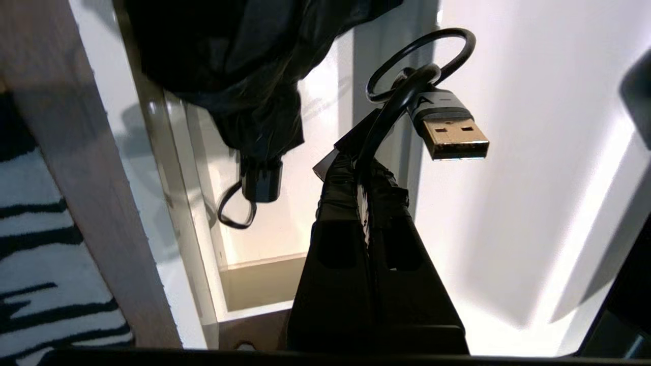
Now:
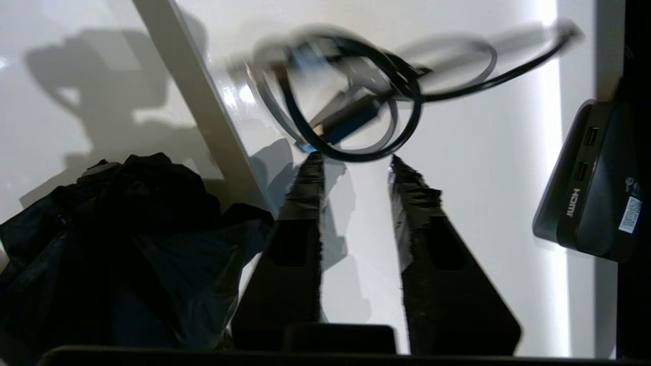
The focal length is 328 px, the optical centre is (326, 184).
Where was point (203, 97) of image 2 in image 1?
out of view
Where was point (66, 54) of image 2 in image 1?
out of view
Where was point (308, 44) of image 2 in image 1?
out of view
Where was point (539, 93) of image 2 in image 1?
out of view
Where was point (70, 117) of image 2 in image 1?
out of view
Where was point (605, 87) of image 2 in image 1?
out of view
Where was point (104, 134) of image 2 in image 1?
out of view
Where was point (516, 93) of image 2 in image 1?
out of view
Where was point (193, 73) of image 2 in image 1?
out of view
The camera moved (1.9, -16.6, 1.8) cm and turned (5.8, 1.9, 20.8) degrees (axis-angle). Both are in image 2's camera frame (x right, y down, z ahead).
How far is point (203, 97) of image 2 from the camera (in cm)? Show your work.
Same point in image 1: out of view, so can't triangulate
Depth by eye ≈ 23.2 cm
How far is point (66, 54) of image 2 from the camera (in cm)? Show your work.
Same point in image 1: out of view, so can't triangulate
Depth by eye ≈ 19.7 cm
